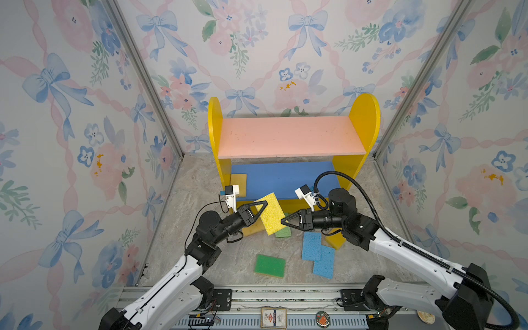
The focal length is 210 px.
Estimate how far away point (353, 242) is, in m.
0.561
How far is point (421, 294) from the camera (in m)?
0.519
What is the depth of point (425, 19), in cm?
75.4
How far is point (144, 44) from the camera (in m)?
0.811
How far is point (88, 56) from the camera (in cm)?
62.4
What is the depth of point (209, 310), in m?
0.732
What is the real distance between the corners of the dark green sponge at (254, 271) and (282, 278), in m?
0.114
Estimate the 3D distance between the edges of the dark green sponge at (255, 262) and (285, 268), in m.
0.119
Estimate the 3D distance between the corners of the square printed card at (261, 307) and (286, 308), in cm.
8.8
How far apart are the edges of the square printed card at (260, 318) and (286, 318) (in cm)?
9.0
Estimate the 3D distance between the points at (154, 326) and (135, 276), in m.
0.459
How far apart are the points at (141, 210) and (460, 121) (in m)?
1.291
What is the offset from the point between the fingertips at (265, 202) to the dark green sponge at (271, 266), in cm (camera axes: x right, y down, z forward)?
2.3, 27.1, 13.0
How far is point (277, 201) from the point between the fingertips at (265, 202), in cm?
4.1
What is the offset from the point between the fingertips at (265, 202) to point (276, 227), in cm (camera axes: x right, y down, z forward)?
3.6, 7.5, -3.0
